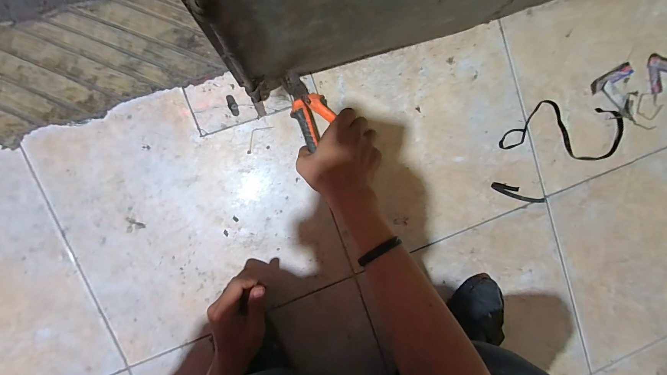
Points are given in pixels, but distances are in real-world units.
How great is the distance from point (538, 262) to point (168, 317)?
68.5cm

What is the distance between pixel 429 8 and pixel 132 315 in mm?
621

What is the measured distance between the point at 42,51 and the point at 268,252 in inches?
19.44

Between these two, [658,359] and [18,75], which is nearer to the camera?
[18,75]

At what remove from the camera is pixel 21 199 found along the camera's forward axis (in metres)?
0.425

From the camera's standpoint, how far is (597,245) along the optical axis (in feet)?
1.902

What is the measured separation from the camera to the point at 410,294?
30.1 cm

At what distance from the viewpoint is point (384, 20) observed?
0.326m

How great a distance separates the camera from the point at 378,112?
0.494 metres

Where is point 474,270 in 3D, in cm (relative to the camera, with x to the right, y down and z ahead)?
(26.8, 15.8, 54.2)

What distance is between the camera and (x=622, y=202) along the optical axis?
570 mm

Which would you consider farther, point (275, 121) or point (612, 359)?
point (612, 359)

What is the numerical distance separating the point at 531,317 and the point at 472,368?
16.90 inches

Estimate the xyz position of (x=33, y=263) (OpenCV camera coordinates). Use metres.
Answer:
(-0.458, 0.117, 0.435)

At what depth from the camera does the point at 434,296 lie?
0.294 m

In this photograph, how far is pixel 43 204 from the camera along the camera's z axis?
1.413 ft

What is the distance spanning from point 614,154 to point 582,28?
251 millimetres

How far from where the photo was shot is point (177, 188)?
0.456 meters

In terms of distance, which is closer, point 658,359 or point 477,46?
point 477,46

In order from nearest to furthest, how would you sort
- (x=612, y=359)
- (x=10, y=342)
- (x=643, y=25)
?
1. (x=10, y=342)
2. (x=643, y=25)
3. (x=612, y=359)

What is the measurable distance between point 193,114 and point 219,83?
6.3 cm

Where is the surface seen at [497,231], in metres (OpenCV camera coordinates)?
(0.311, 0.084, 0.539)

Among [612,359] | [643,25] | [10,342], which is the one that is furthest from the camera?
[612,359]
